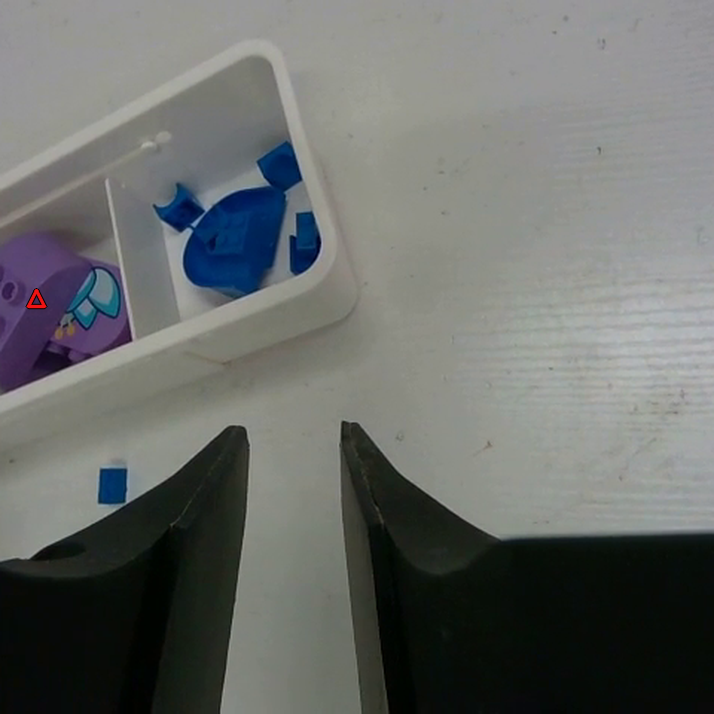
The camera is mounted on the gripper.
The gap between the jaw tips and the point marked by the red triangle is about 5 inches.
